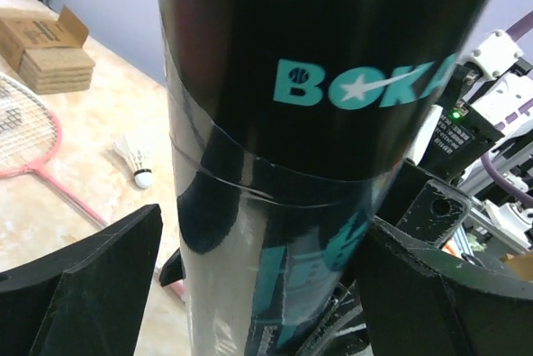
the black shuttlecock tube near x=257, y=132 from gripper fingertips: 8 cm
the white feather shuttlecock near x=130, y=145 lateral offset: left 18 cm
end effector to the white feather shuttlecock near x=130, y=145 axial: 28 cm
